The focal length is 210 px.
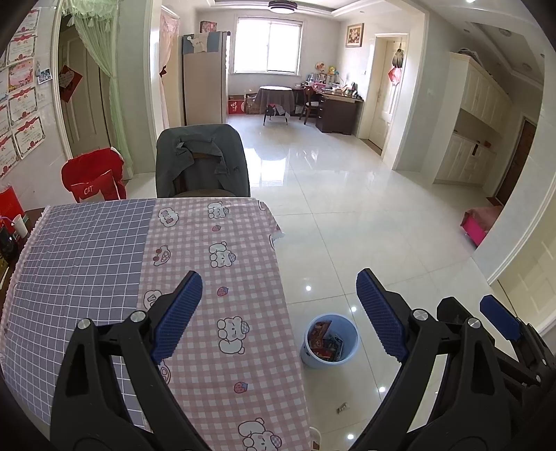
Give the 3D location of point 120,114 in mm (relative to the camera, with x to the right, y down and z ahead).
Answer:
(-1690, -1061, 1628)

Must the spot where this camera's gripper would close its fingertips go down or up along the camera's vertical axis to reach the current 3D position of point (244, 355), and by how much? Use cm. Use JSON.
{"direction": "down", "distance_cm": 22.4}

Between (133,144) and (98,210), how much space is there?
1.825 meters

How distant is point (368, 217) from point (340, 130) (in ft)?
8.163

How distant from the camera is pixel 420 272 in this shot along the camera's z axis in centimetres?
135.7

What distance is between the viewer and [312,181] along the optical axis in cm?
224.6

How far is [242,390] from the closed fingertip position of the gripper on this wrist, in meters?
0.312

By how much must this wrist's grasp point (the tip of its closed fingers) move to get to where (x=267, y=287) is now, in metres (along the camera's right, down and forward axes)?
(-0.026, 0.125, 0.322)

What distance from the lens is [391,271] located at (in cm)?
136.8

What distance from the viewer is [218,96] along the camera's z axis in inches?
125.14

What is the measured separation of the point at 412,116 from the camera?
89.54 inches

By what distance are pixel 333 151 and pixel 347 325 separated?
262.2 cm

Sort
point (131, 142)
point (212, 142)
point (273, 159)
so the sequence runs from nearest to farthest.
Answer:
1. point (212, 142)
2. point (131, 142)
3. point (273, 159)

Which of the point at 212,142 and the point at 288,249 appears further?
the point at 288,249

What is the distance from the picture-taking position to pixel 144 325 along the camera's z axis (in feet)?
0.218

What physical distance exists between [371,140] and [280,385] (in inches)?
163.17

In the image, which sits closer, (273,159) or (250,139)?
(273,159)

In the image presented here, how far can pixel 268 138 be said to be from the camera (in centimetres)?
316.4

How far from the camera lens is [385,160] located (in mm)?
2906

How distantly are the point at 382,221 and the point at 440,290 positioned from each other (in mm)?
839

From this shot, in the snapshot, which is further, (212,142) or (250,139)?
(250,139)

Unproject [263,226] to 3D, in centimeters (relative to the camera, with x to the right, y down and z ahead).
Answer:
(-4.5, 3.3, 59.9)

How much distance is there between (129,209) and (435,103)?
3.521m

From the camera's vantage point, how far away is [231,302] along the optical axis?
0.414 m

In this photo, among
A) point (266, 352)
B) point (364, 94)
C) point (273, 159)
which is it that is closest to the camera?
point (266, 352)

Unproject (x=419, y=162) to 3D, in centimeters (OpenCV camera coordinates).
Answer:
(220.2, -81.0, 279.0)

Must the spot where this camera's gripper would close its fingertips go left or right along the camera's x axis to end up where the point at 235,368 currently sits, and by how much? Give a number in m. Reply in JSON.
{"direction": "left", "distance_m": 0.079}
